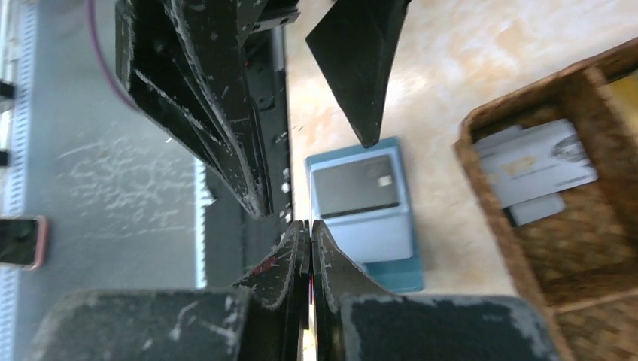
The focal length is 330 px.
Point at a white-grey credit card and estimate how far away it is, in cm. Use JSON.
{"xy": [535, 165], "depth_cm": 28.3}
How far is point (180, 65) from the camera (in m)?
0.130
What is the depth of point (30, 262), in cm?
48.1
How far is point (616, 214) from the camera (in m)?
0.266
